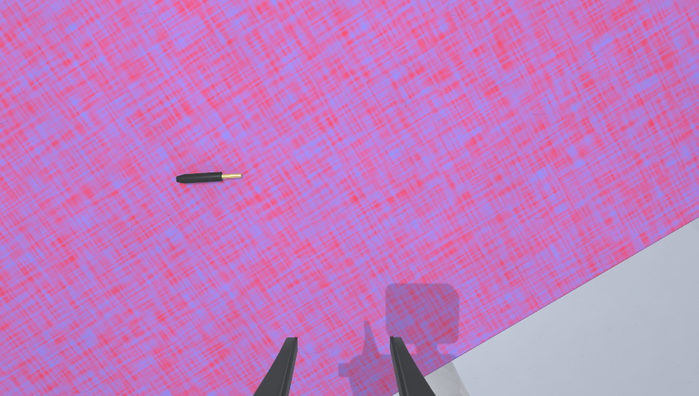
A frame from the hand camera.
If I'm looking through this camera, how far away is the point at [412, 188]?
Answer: about 16.7 inches
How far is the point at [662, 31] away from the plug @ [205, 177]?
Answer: about 17.1 inches
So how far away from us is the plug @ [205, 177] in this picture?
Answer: about 16.0 inches
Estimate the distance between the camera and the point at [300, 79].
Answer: about 16.0 inches
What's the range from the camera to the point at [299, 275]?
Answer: about 17.0 inches
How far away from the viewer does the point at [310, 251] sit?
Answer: about 16.9 inches
